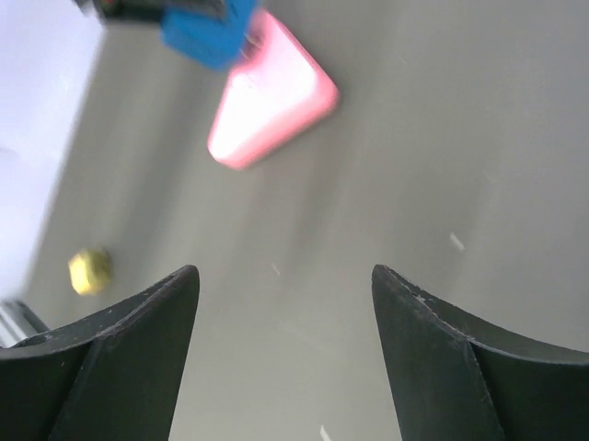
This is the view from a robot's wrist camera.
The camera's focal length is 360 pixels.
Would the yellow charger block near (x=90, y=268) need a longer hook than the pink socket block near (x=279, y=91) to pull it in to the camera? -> yes
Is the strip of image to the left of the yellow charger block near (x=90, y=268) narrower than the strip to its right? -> yes
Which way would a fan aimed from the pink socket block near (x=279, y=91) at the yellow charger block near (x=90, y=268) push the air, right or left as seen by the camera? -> left
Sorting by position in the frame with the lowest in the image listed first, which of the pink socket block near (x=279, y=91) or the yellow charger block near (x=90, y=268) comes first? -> the yellow charger block
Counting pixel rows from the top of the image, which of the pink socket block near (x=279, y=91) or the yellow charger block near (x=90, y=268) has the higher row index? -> the yellow charger block
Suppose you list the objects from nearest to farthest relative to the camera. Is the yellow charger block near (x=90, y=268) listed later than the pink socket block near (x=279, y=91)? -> yes
